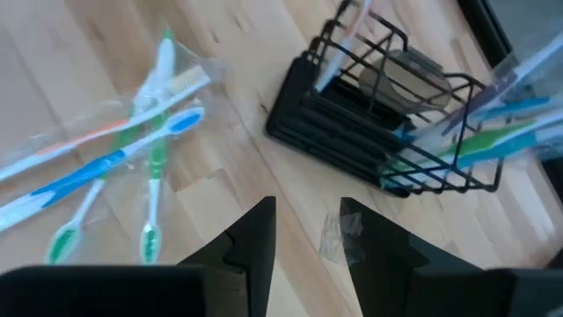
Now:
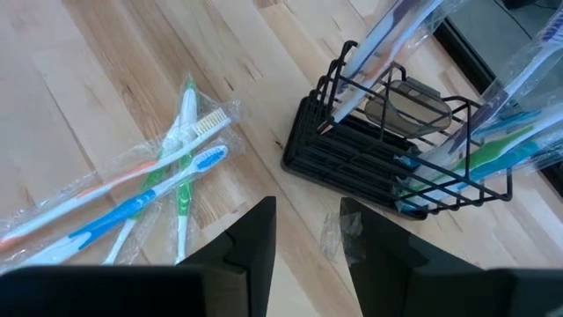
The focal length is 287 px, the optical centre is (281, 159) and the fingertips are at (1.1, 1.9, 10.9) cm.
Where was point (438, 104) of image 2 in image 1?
[438, 80]
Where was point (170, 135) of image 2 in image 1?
[143, 91]
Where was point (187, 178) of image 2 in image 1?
[161, 140]
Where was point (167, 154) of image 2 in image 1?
[139, 112]
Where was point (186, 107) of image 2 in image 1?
[162, 61]
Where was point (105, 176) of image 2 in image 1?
[71, 131]
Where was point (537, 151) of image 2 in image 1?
[534, 144]
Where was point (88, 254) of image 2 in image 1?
[53, 212]
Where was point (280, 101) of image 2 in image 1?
[269, 60]
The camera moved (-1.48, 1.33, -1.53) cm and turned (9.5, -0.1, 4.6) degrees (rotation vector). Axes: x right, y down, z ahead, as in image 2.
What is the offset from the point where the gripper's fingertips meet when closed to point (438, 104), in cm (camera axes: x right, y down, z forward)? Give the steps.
In image 1: (438, 80)
Lens distortion: small
With the camera's turn undone = (438, 80) rotated by (-9.5, 0.1, -4.6) degrees = (429, 118)
Shift in y = 118 − 104 = 14 px
Pixels from centre = 118 − 159 = -41 px
Depth = (focal length × move down − pixels from centre × move ahead) ÷ shift = (287 × 1.33 − (-41) × (-1.53)) ÷ 14 = (381.71 − 62.73) ÷ 14 = 318.98 ÷ 14 = 22.8 cm
Right of the camera = (x − centre x) × depth ÷ focal length = (438 − 281) × 22.8 ÷ 287 = 12.5 cm
Down from the camera = (y − centre y) × depth ÷ focal length = (104 − 159) × 22.8 ÷ 287 = -4.4 cm
Offset = (right, down, depth) − fingertips = (12.5, -4.4, 22.8) − (1.1, 1.9, 10.9) = (11.4, -6.3, 11.9) cm
Would the fingertips close on that exact spot? no
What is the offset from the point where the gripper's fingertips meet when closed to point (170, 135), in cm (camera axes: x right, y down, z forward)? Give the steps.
In image 1: (143, 91)
Lens distortion: small
With the camera's turn undone = (143, 91) rotated by (-9.5, 0.1, -4.6) degrees = (144, 151)
Shift in x = 144 − 170 = -26 px
Pixels from centre = 144 − 281 = -137 px
Depth = (focal length × move right − pixels from centre × move ahead) ÷ shift = (287 × (-1.48) − (-137) × (-1.53)) ÷ (-26) = (-424.76 − 209.61) ÷ (-26) = -634.37 ÷ (-26) = 24.4 cm
Right of the camera = (x − centre x) × depth ÷ focal length = (170 − 281) × 24.4 ÷ 287 = -9.4 cm
Down from the camera = (y − centre y) × depth ÷ focal length = (135 − 159) × 24.4 ÷ 287 = -2.0 cm
Offset = (right, down, depth) − fingertips = (-9.4, -2.0, 24.4) − (1.1, 1.9, 10.9) = (-10.5, -3.9, 13.5) cm
Would the fingertips close on that exact spot? no
